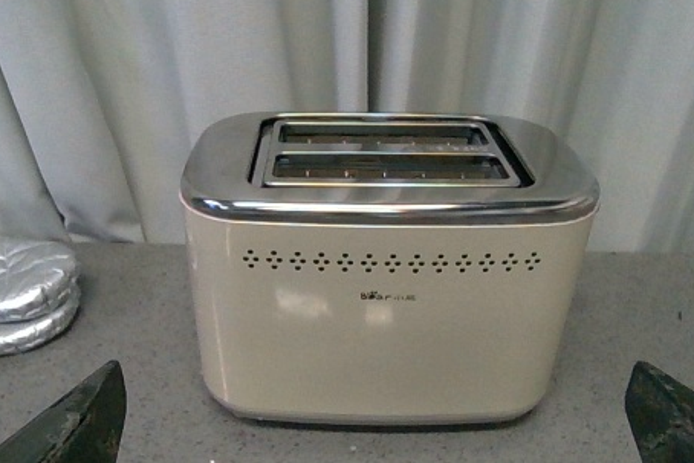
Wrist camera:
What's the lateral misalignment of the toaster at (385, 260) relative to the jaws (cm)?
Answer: 3.1 right
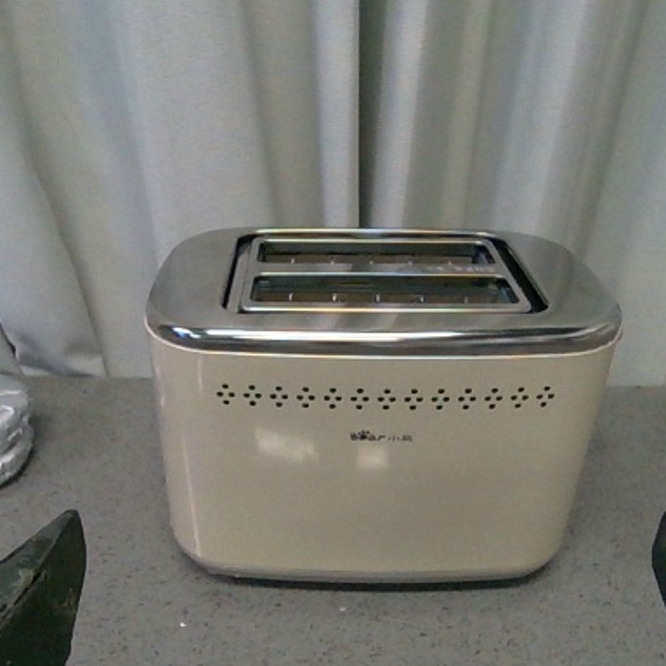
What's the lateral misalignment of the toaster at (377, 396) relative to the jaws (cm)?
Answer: 3.0 right
